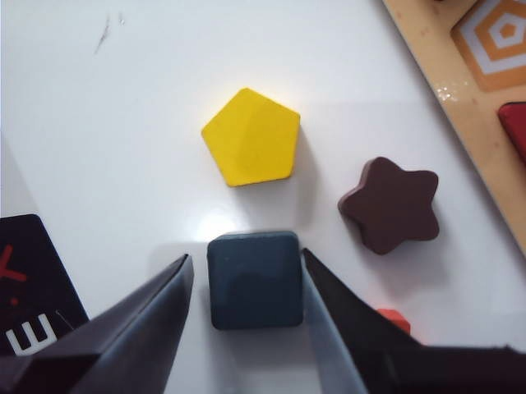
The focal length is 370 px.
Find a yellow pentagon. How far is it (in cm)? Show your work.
Pixel: (251, 137)
Edges: (221, 108), (290, 175)
Apparent size = √((290 - 221)² + (175 - 108)²) = 96 px
Real size ≈ 3.4 cm
Distance from the camera = focal length × real size / apparent size = 370 × 3.4 / 96 = 13.1 cm
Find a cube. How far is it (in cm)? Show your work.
Pixel: (252, 279)
Edges: (252, 233), (258, 328)
Apparent size = √((258 - 252)² + (328 - 233)²) = 95 px
Real size ≈ 3.3 cm
Distance from the camera = focal length × real size / apparent size = 370 × 3.3 / 95 = 12.9 cm
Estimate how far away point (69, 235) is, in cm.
15.2
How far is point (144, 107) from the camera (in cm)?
14.9
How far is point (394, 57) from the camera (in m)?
0.14
